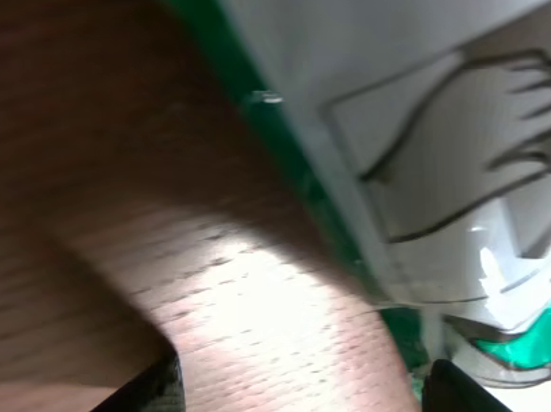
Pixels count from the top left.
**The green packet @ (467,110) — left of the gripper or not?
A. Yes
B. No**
B.

